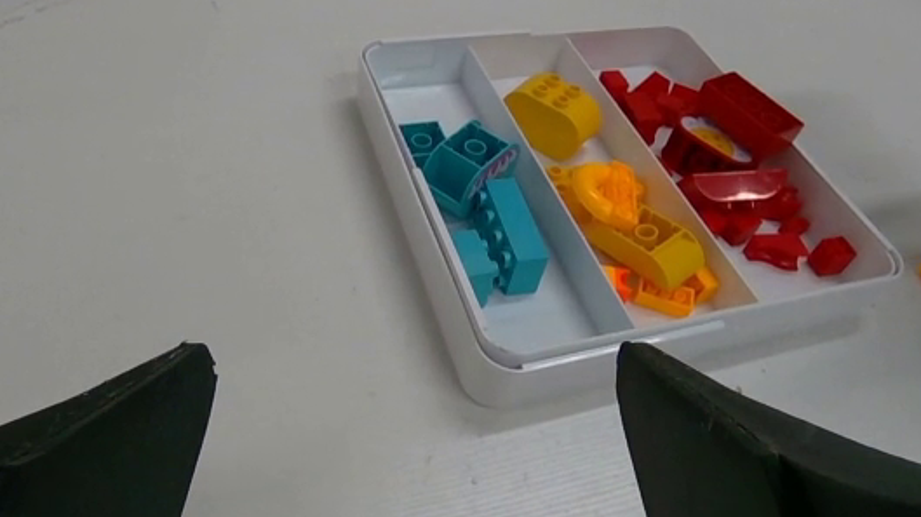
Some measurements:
For a two-finger grasp, how wide is the glossy red lego at [732, 100] in inches? Number only.

1.5

Can you estimate how long the glossy red lego at [732, 100] is in inches? Number only.

2.7

